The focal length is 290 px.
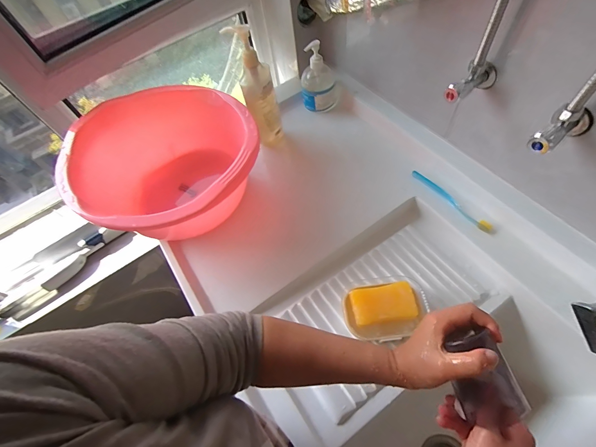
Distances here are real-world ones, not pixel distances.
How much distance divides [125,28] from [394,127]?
63.1 cm

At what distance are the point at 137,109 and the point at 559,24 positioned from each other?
2.442ft

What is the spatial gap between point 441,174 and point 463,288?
9.57 inches

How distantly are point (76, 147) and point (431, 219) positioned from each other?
73.0 centimetres

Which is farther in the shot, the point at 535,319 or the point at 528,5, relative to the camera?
the point at 535,319

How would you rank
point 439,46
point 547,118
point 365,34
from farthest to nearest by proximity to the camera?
1. point 365,34
2. point 439,46
3. point 547,118

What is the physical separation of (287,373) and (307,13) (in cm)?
81.4

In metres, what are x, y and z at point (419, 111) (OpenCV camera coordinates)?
(0.277, -0.255, 0.666)

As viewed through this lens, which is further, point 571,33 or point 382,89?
point 382,89

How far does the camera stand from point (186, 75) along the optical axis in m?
0.900

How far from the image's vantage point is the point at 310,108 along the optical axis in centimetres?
79.7

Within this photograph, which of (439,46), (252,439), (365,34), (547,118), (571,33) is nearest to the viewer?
(252,439)

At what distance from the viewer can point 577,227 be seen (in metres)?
0.494

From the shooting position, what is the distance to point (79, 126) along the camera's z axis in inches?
22.86

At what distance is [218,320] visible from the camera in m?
0.333

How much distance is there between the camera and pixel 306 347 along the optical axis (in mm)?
344

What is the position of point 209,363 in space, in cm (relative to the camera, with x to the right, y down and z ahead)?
(-8.6, 13.6, 28.3)

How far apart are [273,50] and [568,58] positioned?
0.747 metres

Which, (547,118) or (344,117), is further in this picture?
(344,117)

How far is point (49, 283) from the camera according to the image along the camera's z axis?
911mm

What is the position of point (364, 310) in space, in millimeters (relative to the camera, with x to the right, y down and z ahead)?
(113, 148, 493)

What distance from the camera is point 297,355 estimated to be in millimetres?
341

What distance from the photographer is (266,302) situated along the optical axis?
55.1 centimetres
